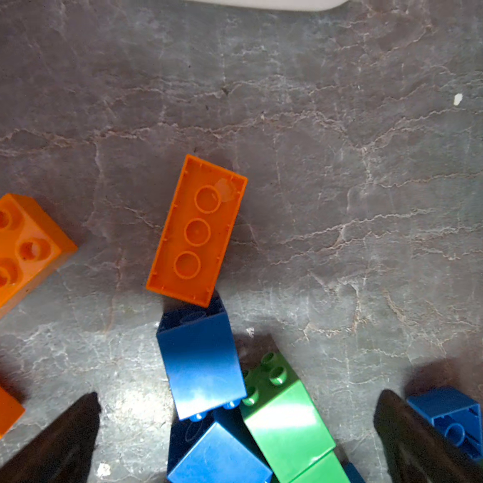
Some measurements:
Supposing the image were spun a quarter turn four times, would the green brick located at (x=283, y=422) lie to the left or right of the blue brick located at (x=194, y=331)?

Right

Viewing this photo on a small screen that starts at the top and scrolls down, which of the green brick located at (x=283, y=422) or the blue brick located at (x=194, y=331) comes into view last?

The green brick

